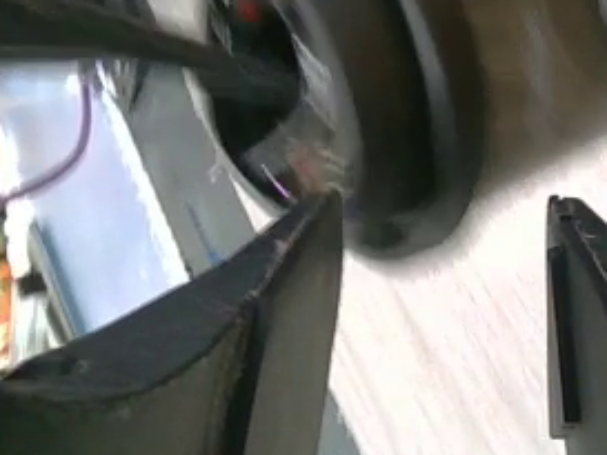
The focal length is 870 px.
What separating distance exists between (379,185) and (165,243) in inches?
18.17

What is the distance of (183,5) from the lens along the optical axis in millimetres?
493

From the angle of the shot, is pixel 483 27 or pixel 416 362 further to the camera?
pixel 416 362

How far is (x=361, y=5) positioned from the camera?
0.132m

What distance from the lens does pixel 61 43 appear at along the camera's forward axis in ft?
0.469

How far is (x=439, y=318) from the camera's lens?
33.5 cm

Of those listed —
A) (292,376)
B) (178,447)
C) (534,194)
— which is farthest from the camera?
(534,194)

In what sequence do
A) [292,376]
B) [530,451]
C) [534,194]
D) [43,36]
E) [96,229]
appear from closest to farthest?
1. [292,376]
2. [43,36]
3. [534,194]
4. [530,451]
5. [96,229]

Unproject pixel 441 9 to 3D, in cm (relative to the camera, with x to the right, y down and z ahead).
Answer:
(2.0, -3.3, 12.7)

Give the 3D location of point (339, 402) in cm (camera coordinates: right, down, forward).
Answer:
(1.8, 8.2, 43.0)

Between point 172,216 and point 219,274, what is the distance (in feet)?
1.546

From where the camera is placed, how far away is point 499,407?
31.3 centimetres

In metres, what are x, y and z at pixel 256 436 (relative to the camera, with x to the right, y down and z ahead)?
(-0.004, 0.021, 0.095)

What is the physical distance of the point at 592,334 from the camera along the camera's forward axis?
100mm

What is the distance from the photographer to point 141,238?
64.3 cm

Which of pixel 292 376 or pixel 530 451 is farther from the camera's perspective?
pixel 530 451

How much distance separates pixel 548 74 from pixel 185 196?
1.371ft

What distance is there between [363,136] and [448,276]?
0.192 metres

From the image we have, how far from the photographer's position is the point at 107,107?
0.650 meters

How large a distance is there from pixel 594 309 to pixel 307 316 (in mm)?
42

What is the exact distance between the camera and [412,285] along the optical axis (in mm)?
346

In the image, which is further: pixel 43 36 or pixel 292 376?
pixel 43 36

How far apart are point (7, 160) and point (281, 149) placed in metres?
0.889
